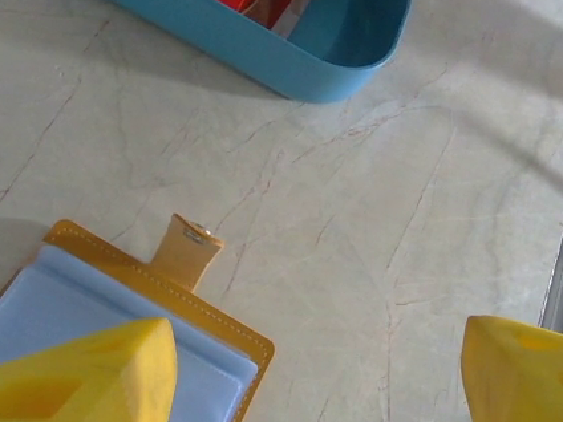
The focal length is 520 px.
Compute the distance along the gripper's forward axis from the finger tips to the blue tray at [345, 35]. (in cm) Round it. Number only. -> 24
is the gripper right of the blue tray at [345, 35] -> Nope
